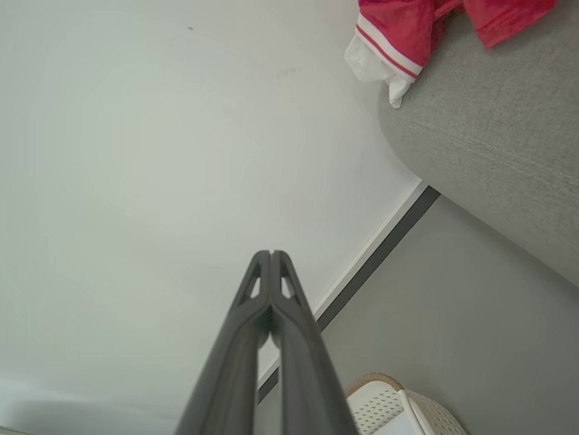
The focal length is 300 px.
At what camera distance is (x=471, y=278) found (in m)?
0.548

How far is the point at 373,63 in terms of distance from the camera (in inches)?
13.64

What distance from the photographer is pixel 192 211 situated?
615 mm

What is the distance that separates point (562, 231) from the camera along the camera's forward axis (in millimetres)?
199

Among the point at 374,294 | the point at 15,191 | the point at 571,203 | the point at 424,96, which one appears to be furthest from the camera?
the point at 374,294

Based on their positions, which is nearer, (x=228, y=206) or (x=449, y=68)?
(x=449, y=68)

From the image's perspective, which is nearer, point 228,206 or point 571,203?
point 571,203

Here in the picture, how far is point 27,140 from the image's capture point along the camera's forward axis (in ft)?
1.644

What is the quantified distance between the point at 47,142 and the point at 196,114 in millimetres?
273

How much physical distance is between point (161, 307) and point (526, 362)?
73.5cm

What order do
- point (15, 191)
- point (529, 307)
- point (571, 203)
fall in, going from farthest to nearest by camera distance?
point (15, 191) > point (529, 307) > point (571, 203)

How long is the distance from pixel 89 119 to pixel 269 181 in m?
0.342

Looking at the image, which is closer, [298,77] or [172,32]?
[172,32]

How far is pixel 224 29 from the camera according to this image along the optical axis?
19.14 inches

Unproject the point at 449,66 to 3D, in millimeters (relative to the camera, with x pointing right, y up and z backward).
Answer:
(149, 141, -289)

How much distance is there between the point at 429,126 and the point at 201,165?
0.412m

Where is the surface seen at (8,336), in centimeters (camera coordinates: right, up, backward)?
(-72.5, -30.4, -67.7)

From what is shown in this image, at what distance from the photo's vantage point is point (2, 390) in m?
0.760

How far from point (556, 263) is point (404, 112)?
0.708 ft

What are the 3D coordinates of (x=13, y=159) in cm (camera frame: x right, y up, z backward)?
(-50.7, 10.9, -50.9)

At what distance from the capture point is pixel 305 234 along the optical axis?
68.6cm

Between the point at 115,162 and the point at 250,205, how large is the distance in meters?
0.271

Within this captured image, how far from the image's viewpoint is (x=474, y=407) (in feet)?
1.464
